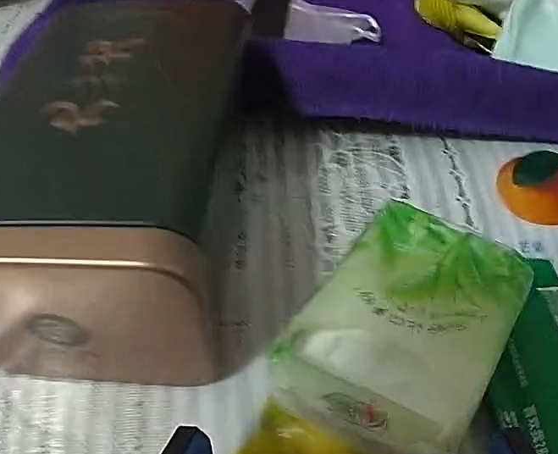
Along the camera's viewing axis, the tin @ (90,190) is 11.6 cm out.
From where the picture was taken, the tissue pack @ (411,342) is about 13.0 cm away.
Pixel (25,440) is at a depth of 13.7 cm.
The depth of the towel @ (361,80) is 20.4 cm.
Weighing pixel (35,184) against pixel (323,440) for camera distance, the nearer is pixel (35,184).
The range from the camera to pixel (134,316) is 12.2 cm.
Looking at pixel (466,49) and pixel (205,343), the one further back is pixel (466,49).
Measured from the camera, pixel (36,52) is 15.7 cm away.
